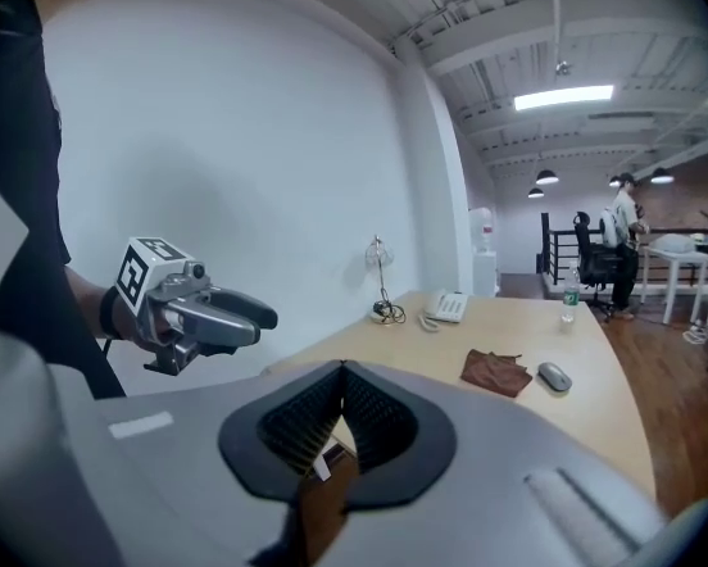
Measured point to point, the cloth seen at (498,370) and the spot at pixel (477,293) are 165.6 cm apart.
From where the picture was taken, the cloth seen at (498,370) is about 44.0 cm away.
Comparing the spot at pixel (429,349) and the spot at pixel (461,363), the more distant object is the spot at pixel (429,349).
From the viewpoint of this photo, the spot at pixel (295,355) is 69.5 cm away.
With the spot at pixel (234,273) set to zero depth, the spot at pixel (426,208) sits at 79.3 cm.
From the camera's viewpoint, the closer of the spot at pixel (366,267) and the spot at pixel (477,293) is the spot at pixel (366,267).
A string stretched from the spot at pixel (426,208) to the spot at pixel (234,273) would measure 132.5 cm.
